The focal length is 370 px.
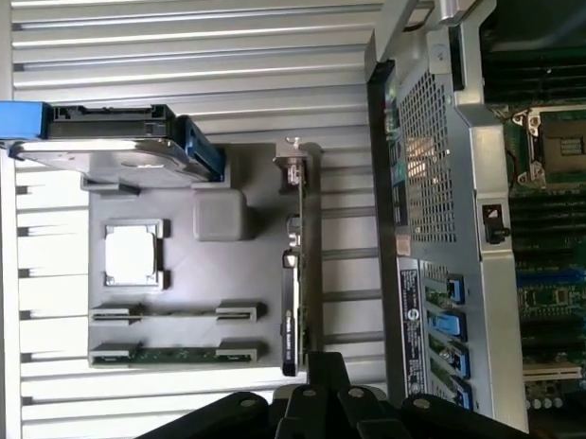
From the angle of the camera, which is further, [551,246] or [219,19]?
[219,19]

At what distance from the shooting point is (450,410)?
97 mm

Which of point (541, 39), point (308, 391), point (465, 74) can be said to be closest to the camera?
point (308, 391)

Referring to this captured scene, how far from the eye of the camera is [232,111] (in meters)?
0.363

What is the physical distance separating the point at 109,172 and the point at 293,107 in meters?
0.180

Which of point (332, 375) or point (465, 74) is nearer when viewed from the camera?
point (332, 375)

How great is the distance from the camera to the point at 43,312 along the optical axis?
35.4 centimetres

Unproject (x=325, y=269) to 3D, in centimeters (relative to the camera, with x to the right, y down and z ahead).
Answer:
(3.0, 4.7, 35.4)

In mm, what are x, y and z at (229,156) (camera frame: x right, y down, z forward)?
(-54, -53, 315)

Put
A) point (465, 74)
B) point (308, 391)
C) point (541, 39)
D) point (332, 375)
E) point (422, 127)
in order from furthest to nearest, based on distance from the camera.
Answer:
point (541, 39) > point (422, 127) > point (465, 74) > point (332, 375) > point (308, 391)

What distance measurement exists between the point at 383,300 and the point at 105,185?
0.261m

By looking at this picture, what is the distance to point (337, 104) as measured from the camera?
1.186 feet

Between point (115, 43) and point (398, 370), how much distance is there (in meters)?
0.413

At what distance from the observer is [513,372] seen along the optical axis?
0.588ft

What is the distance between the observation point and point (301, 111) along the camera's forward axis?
1.187ft

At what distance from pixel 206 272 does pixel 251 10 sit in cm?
25.9

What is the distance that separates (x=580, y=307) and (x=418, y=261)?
156mm

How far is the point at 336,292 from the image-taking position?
1.157 ft

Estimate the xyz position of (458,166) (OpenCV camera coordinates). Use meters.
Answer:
(0.090, -0.029, 0.201)

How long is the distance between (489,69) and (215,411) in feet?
1.205

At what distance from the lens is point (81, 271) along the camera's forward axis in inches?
13.91

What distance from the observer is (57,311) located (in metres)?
0.353

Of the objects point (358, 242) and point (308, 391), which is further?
point (358, 242)
